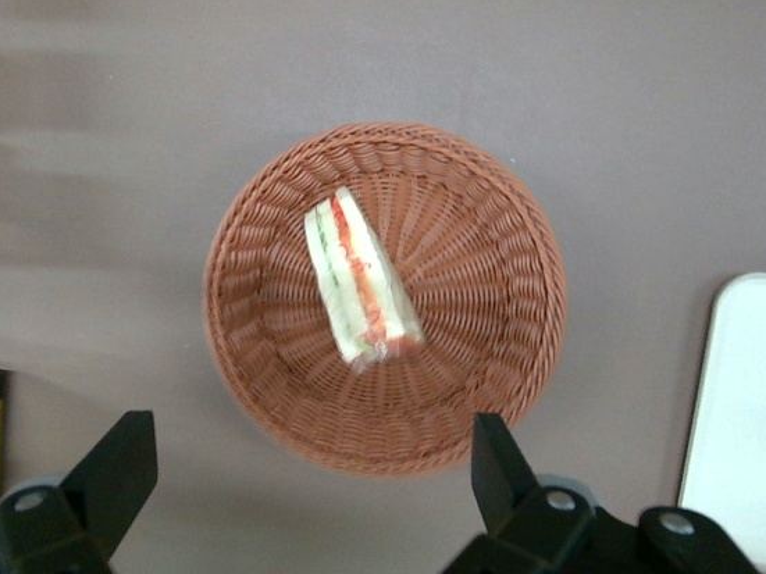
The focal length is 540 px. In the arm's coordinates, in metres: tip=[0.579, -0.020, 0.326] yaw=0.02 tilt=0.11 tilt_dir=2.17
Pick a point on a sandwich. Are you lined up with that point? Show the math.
Sandwich: at (357, 280)
Spot straight below the gripper: (358, 301)
Offset right in the image ~ -0.002 m
Offset up in the image ~ 0.013 m
Image right, in the arm's axes = (cos(yaw), sin(yaw)) = (cos(0.02), sin(0.02)) = (1.000, 0.020)
Image up, in the arm's axes = (-sin(yaw), cos(yaw)) = (-0.020, 1.000)
Move = offset right * image right + offset up * image up = -0.002 * (1.000, 0.020) + 0.013 * (-0.020, 1.000) = (-0.002, 0.013) m
New position = tip + move = (0.579, -0.020) + (-0.002, 0.013) = (0.577, -0.007) m
Distance to move = sqrt((-0.002)**2 + 0.013**2) = 0.013 m
Lined up (within 0.02 m)? 0.013 < 0.02, so yes
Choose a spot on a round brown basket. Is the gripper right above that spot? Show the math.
Round brown basket: at (487, 303)
Spot straight below the gripper: (358, 301)
Offset right in the image ~ 0.107 m
Offset up in the image ~ -0.020 m
Image right, in the arm's axes = (cos(yaw), sin(yaw)) = (cos(0.02), sin(0.02)) = (1.000, 0.020)
Image up, in the arm's axes = (-sin(yaw), cos(yaw)) = (-0.020, 1.000)
Move = offset right * image right + offset up * image up = 0.107 * (1.000, 0.020) + (-0.020) * (-0.020, 1.000) = (0.107, -0.018) m
New position = tip + move = (0.579, -0.020) + (0.107, -0.018) = (0.686, -0.038) m
Distance to move = sqrt(0.107**2 + (-0.018)**2) = 0.109 m
Lined up (within 0.02 m)? 0.109 >= 0.02, so no
